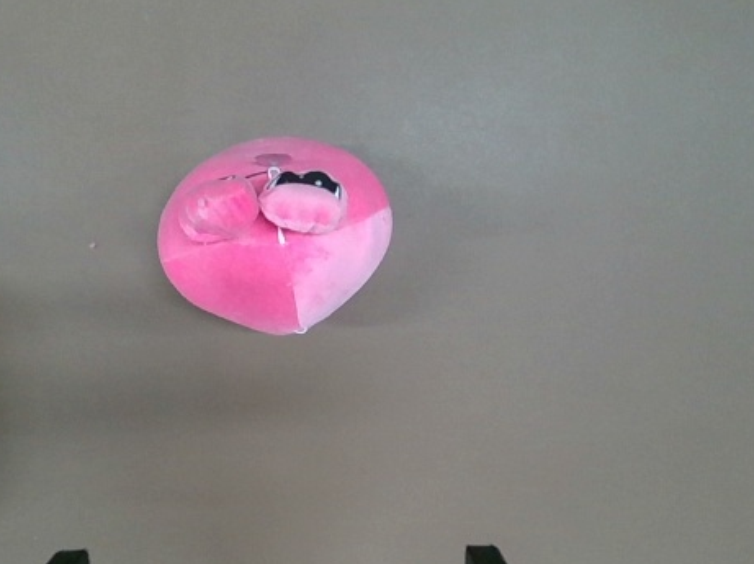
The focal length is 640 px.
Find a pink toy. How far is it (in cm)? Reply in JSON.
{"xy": [275, 229], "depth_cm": 42.7}
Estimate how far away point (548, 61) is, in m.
0.543
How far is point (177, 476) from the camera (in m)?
0.636
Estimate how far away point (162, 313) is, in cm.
60.2
